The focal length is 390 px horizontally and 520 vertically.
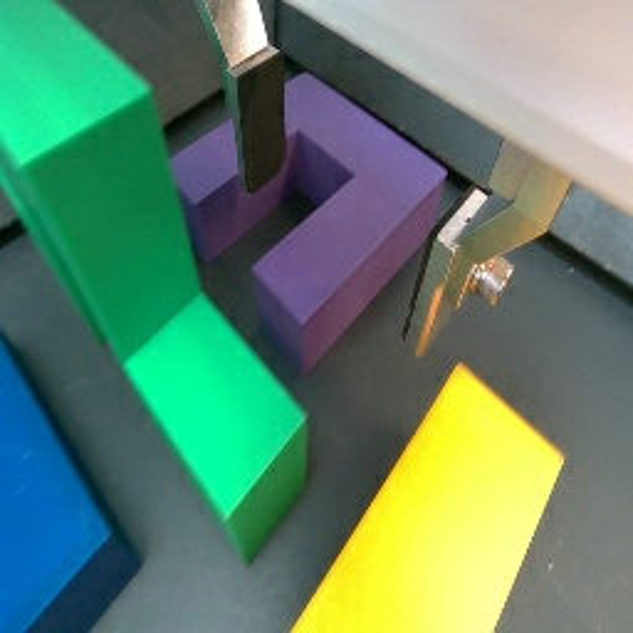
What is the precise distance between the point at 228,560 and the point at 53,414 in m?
0.08

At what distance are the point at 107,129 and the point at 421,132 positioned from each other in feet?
0.64

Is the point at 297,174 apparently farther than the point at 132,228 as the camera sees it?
Yes

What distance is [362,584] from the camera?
0.10 metres

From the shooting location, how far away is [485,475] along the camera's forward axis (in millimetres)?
113

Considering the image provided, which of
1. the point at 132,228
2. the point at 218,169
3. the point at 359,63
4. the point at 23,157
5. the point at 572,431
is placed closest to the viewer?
the point at 23,157

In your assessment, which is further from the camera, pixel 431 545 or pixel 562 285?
pixel 562 285

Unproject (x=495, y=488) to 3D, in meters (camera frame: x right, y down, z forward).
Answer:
(0.054, 0.037, 0.111)

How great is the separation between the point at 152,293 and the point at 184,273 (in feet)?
0.04

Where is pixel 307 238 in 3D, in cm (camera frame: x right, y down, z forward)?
(-0.1, -2.6, 16.5)

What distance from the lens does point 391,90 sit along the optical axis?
0.796ft

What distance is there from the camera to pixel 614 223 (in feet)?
0.62

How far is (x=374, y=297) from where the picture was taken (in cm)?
19.0

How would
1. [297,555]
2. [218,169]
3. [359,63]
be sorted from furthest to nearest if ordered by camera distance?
[359,63] > [218,169] > [297,555]

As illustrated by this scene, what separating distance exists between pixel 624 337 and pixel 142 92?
0.22 metres

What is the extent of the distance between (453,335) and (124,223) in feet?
0.47

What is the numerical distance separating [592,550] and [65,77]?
0.647 ft

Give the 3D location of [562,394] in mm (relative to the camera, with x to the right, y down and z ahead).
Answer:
(111, 25, 168)

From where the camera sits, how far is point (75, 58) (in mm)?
93

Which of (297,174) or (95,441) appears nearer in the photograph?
(95,441)

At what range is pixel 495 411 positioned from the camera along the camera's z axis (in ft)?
0.40

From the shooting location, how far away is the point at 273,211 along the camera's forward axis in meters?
0.22

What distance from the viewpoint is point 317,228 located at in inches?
6.62
